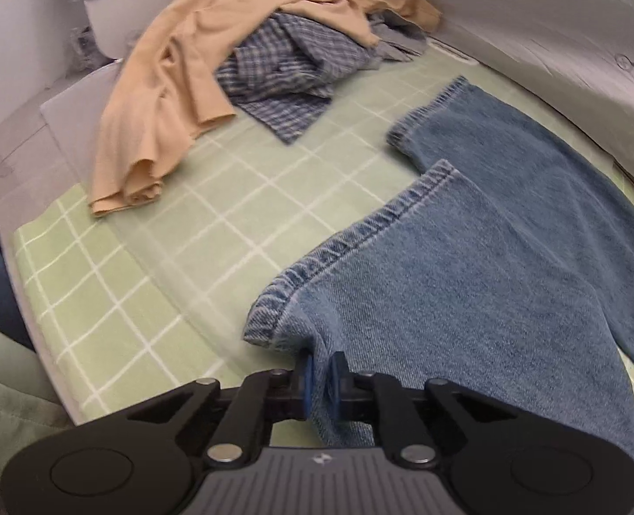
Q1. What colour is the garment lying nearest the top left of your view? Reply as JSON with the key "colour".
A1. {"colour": "orange"}

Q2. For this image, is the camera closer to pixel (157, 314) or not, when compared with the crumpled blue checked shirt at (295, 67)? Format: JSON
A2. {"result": true}

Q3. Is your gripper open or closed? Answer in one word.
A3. Closed

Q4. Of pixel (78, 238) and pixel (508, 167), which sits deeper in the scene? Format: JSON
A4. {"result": "pixel (508, 167)"}

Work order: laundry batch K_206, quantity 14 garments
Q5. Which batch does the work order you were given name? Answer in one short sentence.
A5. The work order names laundry batch K_206.

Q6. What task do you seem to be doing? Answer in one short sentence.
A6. I seem to be handling a pair of jeans, perhaps to fold them.

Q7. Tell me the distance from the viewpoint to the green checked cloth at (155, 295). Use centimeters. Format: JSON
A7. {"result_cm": 18.7}

